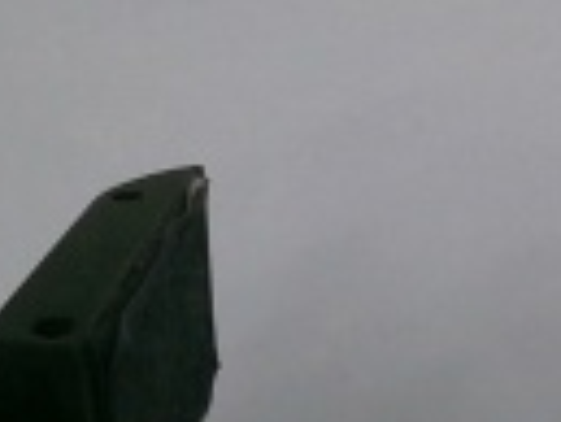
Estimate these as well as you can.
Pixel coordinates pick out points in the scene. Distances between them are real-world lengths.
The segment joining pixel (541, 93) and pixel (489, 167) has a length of 23 mm.
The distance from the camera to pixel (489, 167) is 177 mm.
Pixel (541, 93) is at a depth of 187 mm.
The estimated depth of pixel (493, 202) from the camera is 172 mm.
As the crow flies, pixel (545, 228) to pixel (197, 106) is 72 mm.
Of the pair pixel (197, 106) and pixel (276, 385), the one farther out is pixel (197, 106).
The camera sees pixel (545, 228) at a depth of 168 mm.
